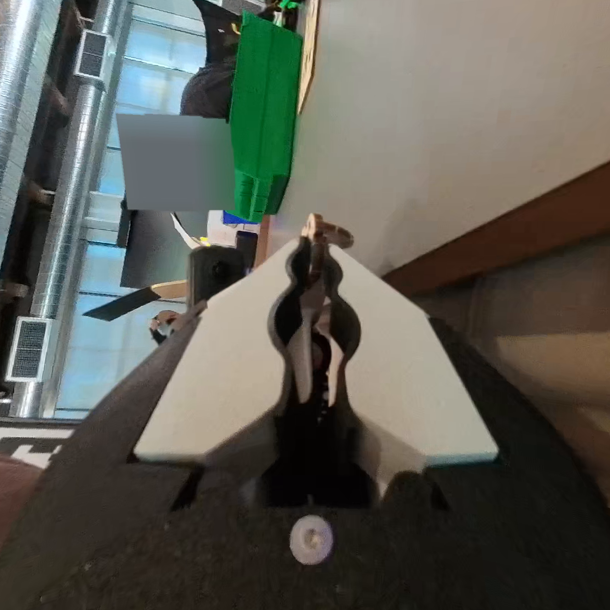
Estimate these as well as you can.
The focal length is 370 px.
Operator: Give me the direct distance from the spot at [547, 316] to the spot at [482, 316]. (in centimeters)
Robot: around 3.7 cm
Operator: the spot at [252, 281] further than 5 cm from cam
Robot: yes
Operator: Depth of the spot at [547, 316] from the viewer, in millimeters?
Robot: around 145 mm
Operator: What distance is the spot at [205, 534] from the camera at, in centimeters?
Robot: around 5.3 cm
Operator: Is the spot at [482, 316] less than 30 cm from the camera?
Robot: yes
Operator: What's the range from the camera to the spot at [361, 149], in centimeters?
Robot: around 22.3 cm
